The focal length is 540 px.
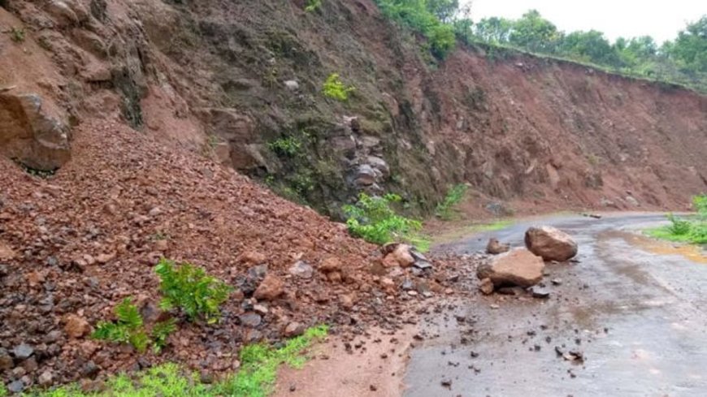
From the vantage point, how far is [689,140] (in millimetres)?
39688

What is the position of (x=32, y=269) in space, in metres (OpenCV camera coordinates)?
(-3.57, 0.80, 6.03)

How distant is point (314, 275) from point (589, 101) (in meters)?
36.5

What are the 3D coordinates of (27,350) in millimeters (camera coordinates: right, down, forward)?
(-3141, 1463, 5203)

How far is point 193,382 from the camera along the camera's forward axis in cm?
533

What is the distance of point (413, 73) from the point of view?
92.2ft

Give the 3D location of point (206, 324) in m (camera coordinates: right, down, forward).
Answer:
(-1.70, 1.46, 6.25)

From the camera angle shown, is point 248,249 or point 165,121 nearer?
point 248,249

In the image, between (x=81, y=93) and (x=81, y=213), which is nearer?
(x=81, y=213)

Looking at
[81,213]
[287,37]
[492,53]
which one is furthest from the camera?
[492,53]

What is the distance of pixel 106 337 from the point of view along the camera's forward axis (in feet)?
18.4

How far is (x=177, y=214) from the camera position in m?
8.04

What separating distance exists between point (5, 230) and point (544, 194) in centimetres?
2665

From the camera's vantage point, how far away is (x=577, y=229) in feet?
59.7

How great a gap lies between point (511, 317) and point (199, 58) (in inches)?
445

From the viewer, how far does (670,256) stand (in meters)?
11.5

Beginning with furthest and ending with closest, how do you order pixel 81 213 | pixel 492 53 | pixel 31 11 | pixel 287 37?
pixel 492 53, pixel 287 37, pixel 31 11, pixel 81 213

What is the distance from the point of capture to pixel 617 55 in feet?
157

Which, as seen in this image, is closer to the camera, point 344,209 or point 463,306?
point 463,306

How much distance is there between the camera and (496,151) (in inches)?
1134

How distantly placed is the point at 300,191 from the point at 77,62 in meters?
6.44

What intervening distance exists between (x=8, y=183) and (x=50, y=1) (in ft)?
14.9

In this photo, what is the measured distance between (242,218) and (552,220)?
16950mm
